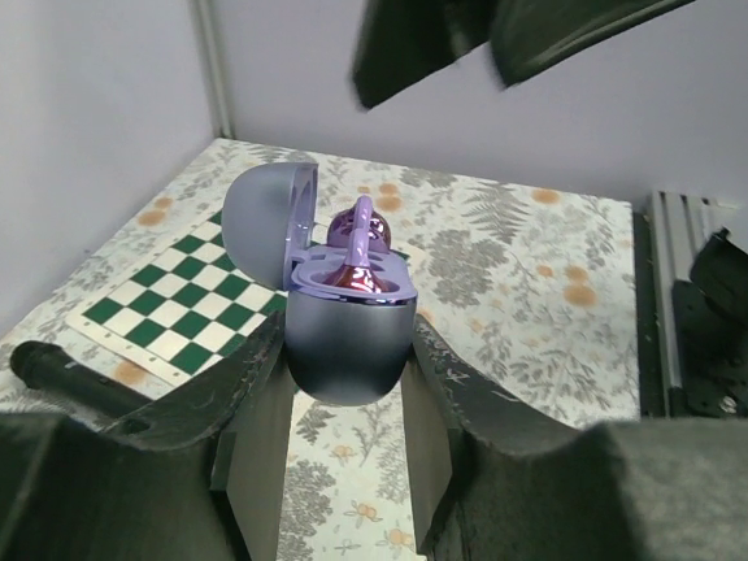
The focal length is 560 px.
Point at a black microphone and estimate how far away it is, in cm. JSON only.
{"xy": [51, 373], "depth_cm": 56.8}
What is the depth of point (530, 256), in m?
0.744
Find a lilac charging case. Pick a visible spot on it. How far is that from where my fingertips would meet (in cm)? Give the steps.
Where the fingertips would meet: at (346, 325), depth ≈ 14.9 cm
Lilac charging case: at (349, 326), depth ≈ 10.6 cm
Ahead = object depth - fingertip depth = 10.6 - 14.9 = -4.3 cm
Right of the fingertips ≈ 0.1 cm
Down from the fingertips ≈ -0.5 cm
Straight-line distance = √(ahead² + right² + down²) = √((-4.3)² + 0.1² + (-0.5)²) = 4.3 cm
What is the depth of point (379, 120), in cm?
92.7
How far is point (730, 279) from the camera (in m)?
0.525
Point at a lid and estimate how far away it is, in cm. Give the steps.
Position in the image: (269, 204)
Edges: (259, 281), (274, 164)
Size in pixels = √((274 - 259)² + (281 - 164)²) = 118 px
Real size ≈ 2.3 cm
Distance from the camera = focal length × real size / size in pixels = 560 × 2.3 / 118 = 10.9 cm
